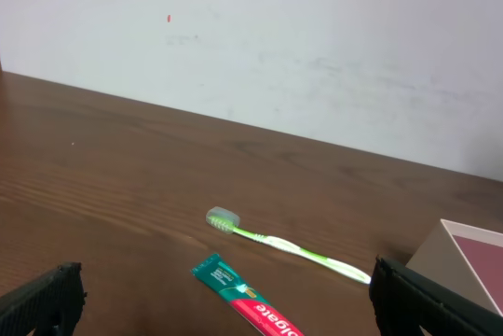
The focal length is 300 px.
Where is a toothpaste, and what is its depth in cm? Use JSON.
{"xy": [213, 272], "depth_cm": 29.1}
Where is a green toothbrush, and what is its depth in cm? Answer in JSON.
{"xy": [222, 218], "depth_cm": 35.5}
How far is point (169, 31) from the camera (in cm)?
55.6
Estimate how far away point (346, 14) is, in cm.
50.0
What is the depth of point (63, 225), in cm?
32.0
